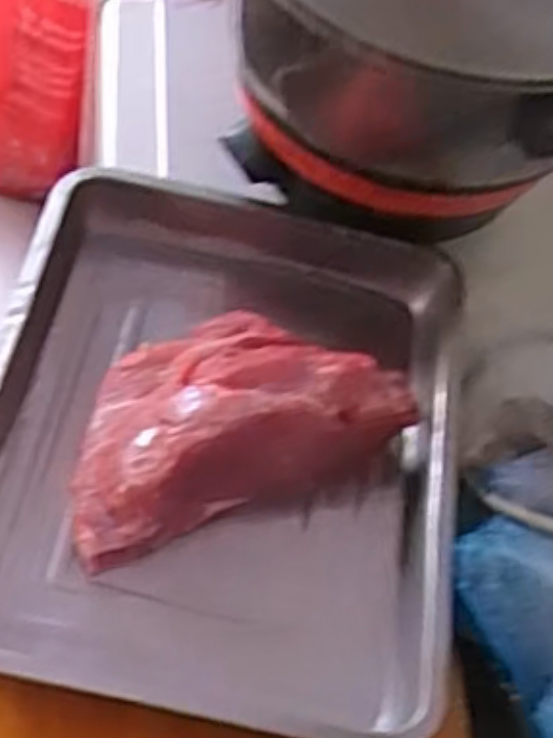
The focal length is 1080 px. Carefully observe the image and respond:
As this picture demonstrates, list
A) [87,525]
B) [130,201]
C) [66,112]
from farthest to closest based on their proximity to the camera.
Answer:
1. [66,112]
2. [130,201]
3. [87,525]

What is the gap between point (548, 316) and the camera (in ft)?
2.682

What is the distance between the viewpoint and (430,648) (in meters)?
0.572

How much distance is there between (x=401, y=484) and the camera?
70.3cm

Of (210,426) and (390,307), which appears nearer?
(210,426)

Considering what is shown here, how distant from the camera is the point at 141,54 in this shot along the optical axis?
1.044 metres

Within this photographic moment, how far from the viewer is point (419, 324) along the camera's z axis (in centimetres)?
78.9

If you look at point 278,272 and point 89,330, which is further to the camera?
point 278,272

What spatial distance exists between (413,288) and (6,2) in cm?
127.1

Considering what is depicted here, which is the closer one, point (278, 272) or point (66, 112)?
point (278, 272)

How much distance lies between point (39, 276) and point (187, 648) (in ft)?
0.884

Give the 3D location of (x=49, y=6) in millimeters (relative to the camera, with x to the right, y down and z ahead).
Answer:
(-355, -557, 1721)

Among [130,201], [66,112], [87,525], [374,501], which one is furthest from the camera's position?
[66,112]

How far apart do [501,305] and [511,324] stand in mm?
16

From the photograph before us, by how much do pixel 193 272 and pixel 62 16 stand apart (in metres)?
1.062

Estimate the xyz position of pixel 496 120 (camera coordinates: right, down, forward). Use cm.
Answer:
(13.4, -15.2, 71.1)

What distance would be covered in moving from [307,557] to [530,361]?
0.793ft

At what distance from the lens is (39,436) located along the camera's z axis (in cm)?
65.9

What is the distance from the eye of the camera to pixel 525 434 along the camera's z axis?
66.9 cm

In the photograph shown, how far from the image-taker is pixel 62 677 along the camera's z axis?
52.2cm

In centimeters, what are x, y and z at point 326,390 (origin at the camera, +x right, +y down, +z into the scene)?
(2.9, 1.3, 65.7)

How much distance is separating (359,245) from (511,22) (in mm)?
174

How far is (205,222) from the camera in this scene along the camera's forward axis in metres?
0.800
